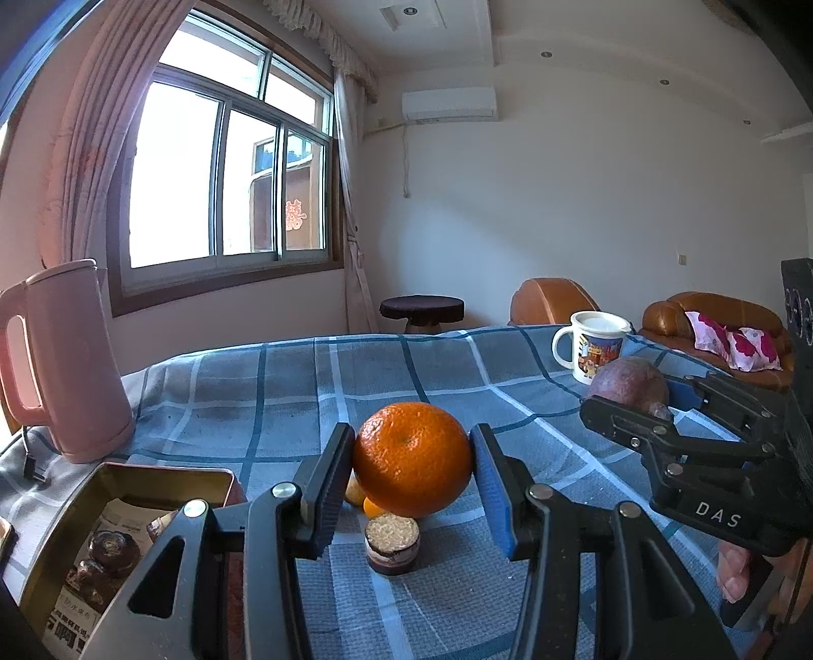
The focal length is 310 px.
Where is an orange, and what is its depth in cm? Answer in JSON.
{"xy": [413, 461], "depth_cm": 9.9}
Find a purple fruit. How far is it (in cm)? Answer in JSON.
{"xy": [628, 381], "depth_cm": 12.7}
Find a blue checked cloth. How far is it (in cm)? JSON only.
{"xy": [249, 411], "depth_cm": 33.7}
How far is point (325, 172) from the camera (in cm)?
205.8
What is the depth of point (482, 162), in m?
2.152
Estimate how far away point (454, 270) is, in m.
2.499
